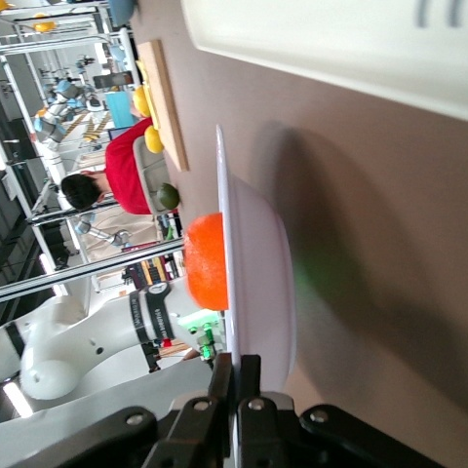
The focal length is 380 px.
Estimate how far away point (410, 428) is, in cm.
18.4
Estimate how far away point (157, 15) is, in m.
0.596
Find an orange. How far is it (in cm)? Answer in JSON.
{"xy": [205, 257], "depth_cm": 21.0}
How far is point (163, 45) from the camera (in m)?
0.626
